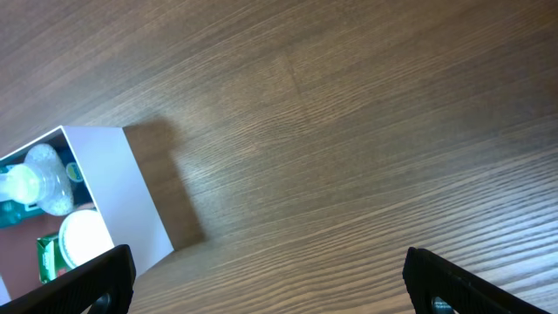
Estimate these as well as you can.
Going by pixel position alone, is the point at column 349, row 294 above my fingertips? no
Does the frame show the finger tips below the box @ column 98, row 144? yes
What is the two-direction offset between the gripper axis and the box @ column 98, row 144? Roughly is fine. left by 22 cm / down by 6 cm
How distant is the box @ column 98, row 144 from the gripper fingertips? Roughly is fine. 34 cm
